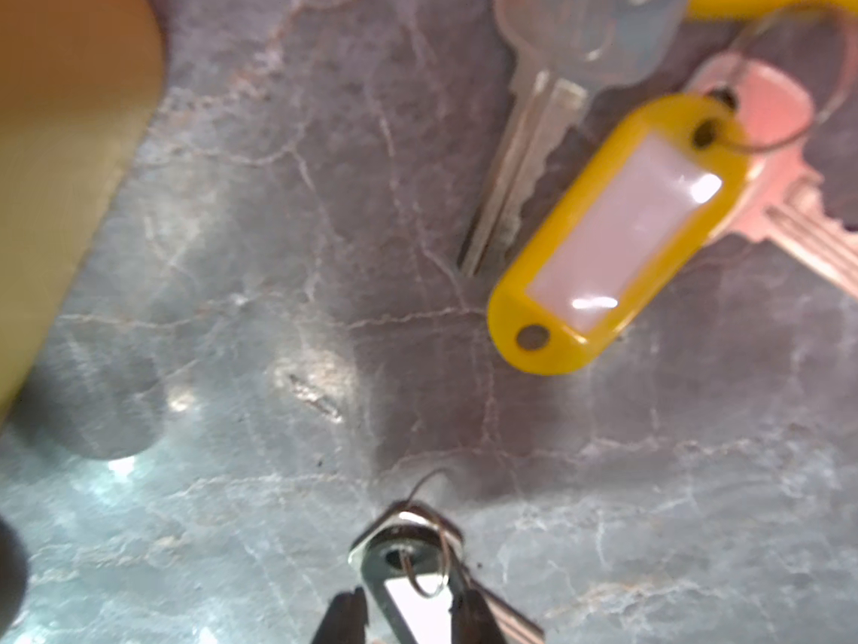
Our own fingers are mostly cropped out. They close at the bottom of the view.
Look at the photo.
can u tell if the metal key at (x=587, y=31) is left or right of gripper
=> right
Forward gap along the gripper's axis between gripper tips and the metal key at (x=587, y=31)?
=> 1.9 centimeters
